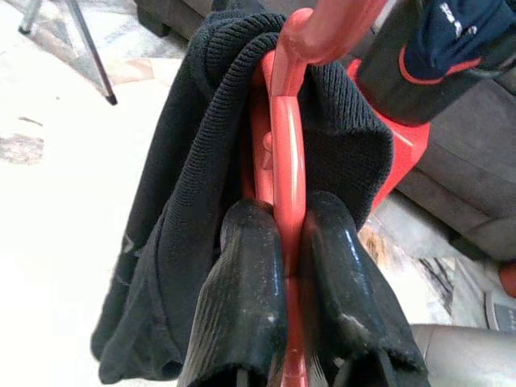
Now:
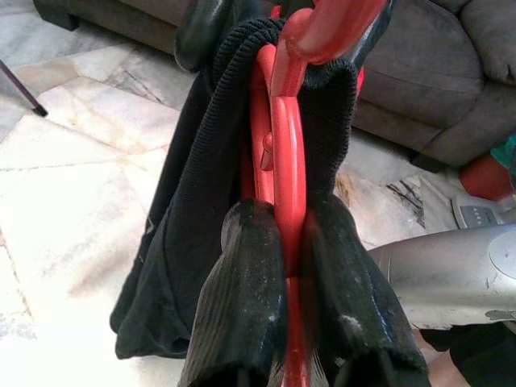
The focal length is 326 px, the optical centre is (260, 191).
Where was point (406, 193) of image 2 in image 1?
[438, 273]
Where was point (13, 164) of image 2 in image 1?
[74, 140]
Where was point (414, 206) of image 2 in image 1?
[443, 289]
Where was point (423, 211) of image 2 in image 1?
[452, 297]
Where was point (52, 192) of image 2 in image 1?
[99, 175]
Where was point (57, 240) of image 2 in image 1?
[90, 222]
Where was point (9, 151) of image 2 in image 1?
[74, 128]
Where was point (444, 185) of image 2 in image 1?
[481, 276]
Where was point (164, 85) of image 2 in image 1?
hidden
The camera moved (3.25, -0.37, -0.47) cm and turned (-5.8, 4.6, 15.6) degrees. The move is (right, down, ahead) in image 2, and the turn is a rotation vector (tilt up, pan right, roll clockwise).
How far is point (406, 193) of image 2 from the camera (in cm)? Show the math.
Match in image 1: (438, 273)
Lens distortion: small
With the camera's turn undone = (438, 273) rotated by (5.8, -4.6, -15.6) degrees = (414, 192)
Shift in x = 414 - 406 = 8 px, too small to triangulate
Depth by eye ≈ 127.8 cm
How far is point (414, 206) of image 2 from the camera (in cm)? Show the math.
Match in image 1: (443, 289)
Lens distortion: small
With the camera's turn undone = (443, 289) rotated by (5.8, -4.6, -15.6) degrees = (421, 205)
Shift in x = 421 - 414 = 7 px, too small to triangulate
Depth by eye ≈ 124.7 cm
